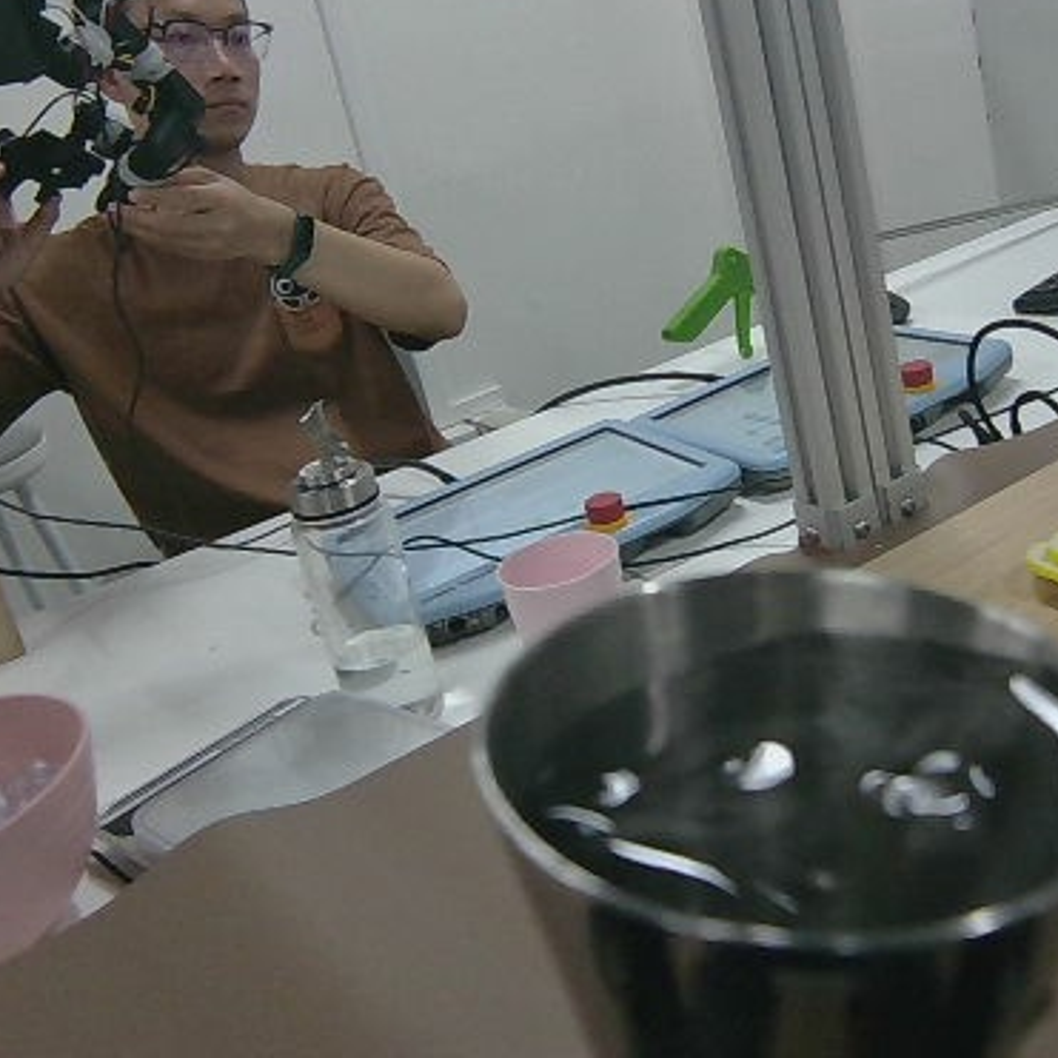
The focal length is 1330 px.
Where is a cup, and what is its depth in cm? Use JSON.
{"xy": [568, 571], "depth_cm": 82.3}
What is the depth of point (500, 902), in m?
0.466
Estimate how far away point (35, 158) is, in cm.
106.4
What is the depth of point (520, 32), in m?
2.695
